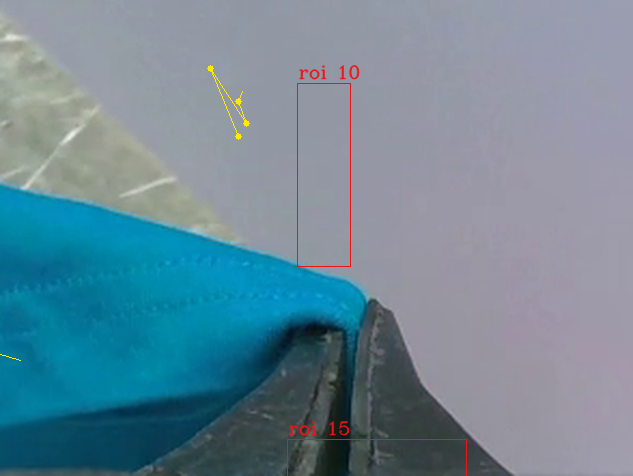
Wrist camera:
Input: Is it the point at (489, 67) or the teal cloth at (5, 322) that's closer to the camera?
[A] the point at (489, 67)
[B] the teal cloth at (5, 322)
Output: [B] the teal cloth at (5, 322)
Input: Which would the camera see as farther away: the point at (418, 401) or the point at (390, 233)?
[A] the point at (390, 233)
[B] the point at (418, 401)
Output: [A] the point at (390, 233)
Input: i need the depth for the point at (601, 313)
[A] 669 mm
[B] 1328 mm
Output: [A] 669 mm
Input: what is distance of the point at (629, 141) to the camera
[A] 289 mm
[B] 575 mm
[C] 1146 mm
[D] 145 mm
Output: [B] 575 mm
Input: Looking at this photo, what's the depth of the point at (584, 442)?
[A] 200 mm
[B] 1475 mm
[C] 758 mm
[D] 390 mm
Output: [C] 758 mm
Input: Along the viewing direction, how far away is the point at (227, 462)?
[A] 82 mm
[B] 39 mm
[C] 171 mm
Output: [A] 82 mm
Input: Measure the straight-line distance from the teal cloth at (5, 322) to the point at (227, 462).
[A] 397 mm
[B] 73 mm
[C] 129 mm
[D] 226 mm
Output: [B] 73 mm
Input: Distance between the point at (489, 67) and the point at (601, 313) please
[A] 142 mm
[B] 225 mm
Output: [B] 225 mm
